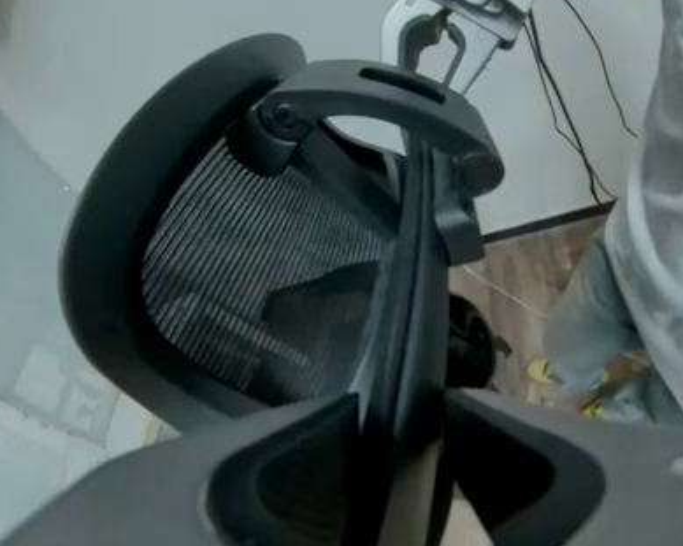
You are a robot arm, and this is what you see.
Input: Which is nearest the camera out of pixel (504, 225) and pixel (529, 369)?
A: pixel (529, 369)
B: pixel (504, 225)
Output: A
Input: Relative to the camera, is pixel (566, 201) nearer than pixel (546, 395)?
A: No
B: Yes
Output: A
Input: Determine whether pixel (487, 274) is positioned farther from the camera than pixel (520, 366).
A: Yes
B: No
Output: A
Input: For this image, determine the depth of pixel (567, 232).
A: 0.914 metres
B: 1.475 metres
Output: A
